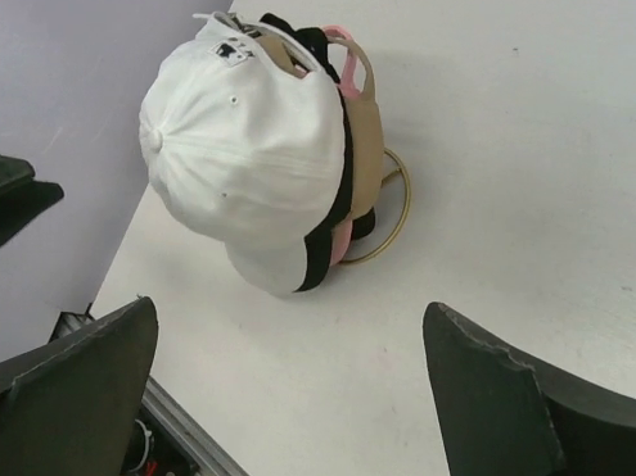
**Question:** How far is the point at <536, 177> from me, looking through this camera?
**Answer:** Somewhere near 46.5 cm.

**Question:** What depth does the camera see the point at <172, 298> at?
**Answer:** 72.0 cm or so.

**Question:** Does the point at <562, 306> appear closer to the camera than the point at <141, 68> in this picture? Answer yes or no.
**Answer:** yes

**Question:** I want to know how far the point at <623, 246> is from the camera.
**Answer:** It's 40.7 cm away.

**Question:** Depth reading at the point at <380, 218>?
**Answer:** It's roughly 55.1 cm from the lens.

